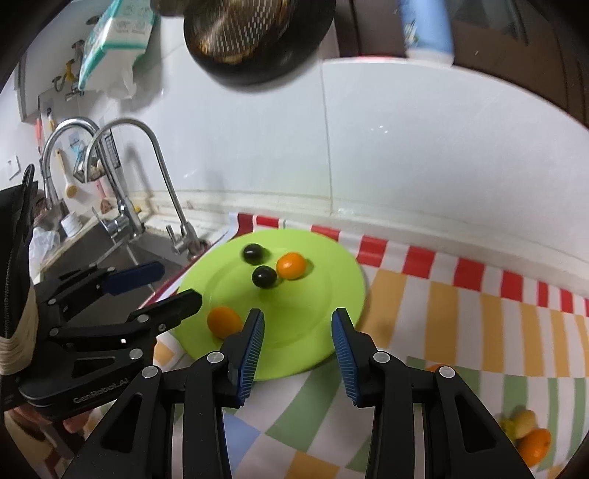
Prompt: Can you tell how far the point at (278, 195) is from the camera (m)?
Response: 0.341 m.

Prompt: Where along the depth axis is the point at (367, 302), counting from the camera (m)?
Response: 0.237 m.

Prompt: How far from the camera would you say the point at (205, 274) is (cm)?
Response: 28.3 cm.

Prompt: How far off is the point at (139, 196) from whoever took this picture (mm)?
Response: 550 mm.

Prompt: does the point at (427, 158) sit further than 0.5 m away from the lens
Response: No.

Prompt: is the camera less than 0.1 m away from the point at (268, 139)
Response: No.

